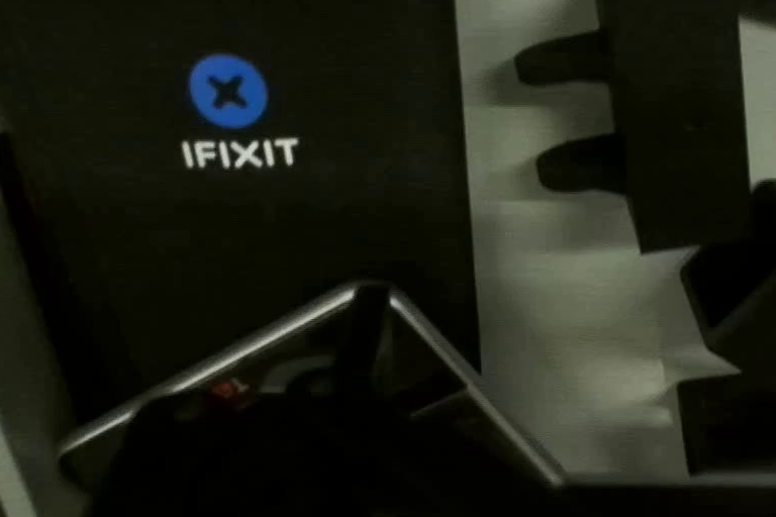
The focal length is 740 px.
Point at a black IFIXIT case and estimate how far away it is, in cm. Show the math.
Location: (226, 246)
Edges: (6, 120), (459, 90)
Size in pixels = sqrt((459 - 6)^2 + (120 - 90)^2) = 454 px
Physical size: about 12.6 cm
Depth = focal length * physical size / size in pixels = 740 * 12.6 / 454 = 20.5 cm
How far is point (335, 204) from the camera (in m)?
0.22
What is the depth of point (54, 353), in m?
0.26
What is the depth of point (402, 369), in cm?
23.4
